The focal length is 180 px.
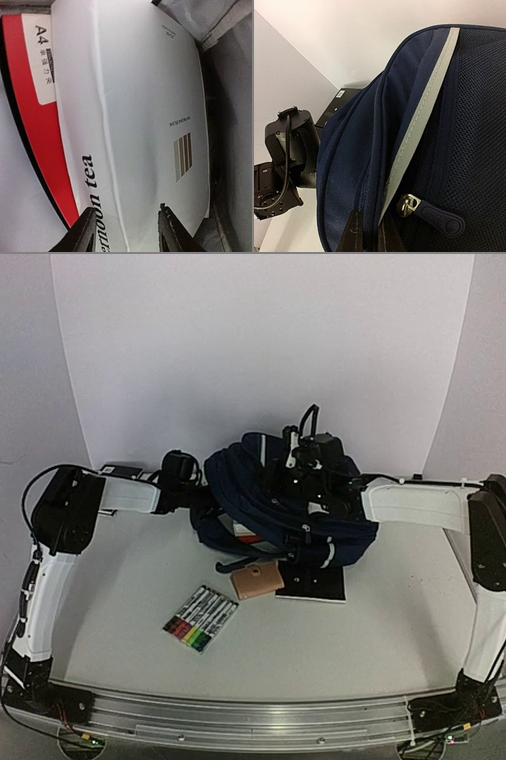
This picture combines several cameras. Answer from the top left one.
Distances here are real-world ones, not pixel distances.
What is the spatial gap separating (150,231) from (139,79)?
9.0cm

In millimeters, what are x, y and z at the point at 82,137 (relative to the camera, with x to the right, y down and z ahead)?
(-21, 6, 85)

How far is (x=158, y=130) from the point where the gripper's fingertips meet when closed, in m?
0.053

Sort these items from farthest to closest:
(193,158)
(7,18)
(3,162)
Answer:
(193,158) → (3,162) → (7,18)

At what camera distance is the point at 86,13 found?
0.229 feet

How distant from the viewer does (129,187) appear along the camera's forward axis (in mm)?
86

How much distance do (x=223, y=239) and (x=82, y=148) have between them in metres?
0.208

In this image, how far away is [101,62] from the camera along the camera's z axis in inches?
2.82

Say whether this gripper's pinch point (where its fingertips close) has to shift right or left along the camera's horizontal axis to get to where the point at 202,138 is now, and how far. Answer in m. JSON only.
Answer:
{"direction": "right", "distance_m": 0.080}

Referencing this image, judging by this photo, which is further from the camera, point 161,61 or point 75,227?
point 161,61

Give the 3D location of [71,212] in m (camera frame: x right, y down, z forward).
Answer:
(-0.036, 0.057, 0.105)

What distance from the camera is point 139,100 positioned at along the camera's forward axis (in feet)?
0.299

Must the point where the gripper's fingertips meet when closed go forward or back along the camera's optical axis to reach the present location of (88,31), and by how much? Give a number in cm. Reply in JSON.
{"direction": "back", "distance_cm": 2.4}

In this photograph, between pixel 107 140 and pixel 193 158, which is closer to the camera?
pixel 107 140

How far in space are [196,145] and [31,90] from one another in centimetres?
15.1

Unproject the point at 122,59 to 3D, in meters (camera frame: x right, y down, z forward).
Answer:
(-0.002, -0.032, 0.081)

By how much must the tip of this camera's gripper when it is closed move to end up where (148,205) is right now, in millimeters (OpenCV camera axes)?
(10, -3, 3)

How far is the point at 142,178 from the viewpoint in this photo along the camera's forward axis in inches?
3.74

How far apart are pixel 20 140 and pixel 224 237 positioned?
24.1 centimetres

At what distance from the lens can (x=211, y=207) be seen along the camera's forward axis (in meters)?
0.216

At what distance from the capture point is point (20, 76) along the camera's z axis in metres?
0.080

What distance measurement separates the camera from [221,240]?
0.559ft

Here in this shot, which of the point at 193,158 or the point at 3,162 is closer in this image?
the point at 3,162

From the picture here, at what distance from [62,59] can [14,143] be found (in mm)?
70

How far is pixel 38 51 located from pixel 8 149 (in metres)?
0.069

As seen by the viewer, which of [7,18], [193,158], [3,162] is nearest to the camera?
[7,18]

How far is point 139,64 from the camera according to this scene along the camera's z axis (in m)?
0.093
